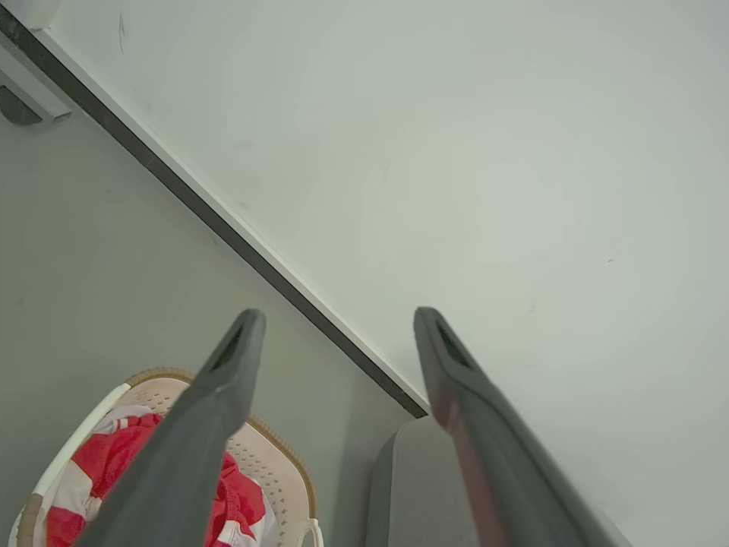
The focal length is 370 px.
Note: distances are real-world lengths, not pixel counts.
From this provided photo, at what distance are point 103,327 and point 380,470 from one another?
56.4 centimetres

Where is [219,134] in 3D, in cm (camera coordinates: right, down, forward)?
(-26.7, -25.7, 66.9)

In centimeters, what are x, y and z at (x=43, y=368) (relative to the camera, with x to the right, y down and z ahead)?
(-39.7, 11.8, 40.9)

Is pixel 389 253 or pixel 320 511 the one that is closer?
pixel 320 511

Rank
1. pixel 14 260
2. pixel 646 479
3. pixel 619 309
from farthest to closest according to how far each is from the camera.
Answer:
1. pixel 646 479
2. pixel 619 309
3. pixel 14 260

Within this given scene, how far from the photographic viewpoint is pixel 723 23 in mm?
528

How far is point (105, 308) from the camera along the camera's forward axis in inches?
20.10

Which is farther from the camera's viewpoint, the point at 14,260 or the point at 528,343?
the point at 528,343

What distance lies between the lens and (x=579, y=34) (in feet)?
1.81

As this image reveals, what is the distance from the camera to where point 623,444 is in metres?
1.02

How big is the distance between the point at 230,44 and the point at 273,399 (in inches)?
24.52

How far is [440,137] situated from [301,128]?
24.0 centimetres

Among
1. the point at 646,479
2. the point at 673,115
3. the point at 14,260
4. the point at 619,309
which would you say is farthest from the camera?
the point at 646,479

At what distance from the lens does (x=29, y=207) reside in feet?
1.60

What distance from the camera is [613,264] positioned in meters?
0.74

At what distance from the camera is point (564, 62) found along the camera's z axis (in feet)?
1.88

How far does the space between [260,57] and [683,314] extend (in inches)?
37.17

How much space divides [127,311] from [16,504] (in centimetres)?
27.7

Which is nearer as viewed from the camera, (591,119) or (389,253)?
(591,119)

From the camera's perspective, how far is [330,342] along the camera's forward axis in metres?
0.91

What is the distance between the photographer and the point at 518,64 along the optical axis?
58.0 centimetres

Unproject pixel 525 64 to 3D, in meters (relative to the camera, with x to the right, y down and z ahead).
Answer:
(0.240, -0.313, 0.579)

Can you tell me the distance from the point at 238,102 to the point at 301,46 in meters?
0.14
